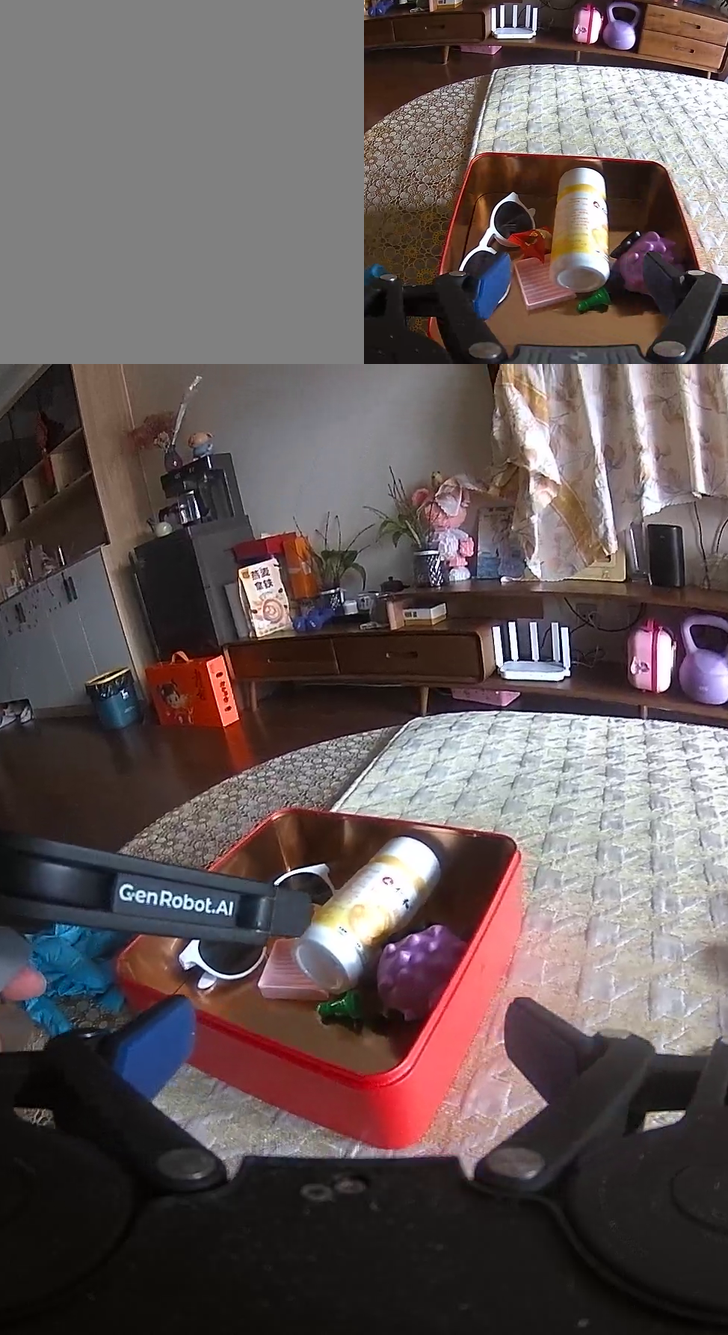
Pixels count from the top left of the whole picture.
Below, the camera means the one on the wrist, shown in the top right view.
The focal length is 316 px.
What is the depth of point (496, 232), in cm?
25.2
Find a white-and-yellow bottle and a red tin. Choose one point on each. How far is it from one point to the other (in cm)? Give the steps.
White-and-yellow bottle: pixel (581, 222), depth ≈ 24.1 cm
Red tin: pixel (459, 205), depth ≈ 23.1 cm
Gap in the image plane ≈ 9.5 cm
Depth gap = 24.1 − 23.1 = 1.0 cm
Distance = √(gap in the image plane² + depth gap²) = √(9.5² + 1.0²) = 9.6 cm
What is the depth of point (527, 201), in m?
0.307
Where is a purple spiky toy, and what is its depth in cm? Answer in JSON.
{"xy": [632, 267], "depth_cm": 22.6}
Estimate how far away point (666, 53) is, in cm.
155.4
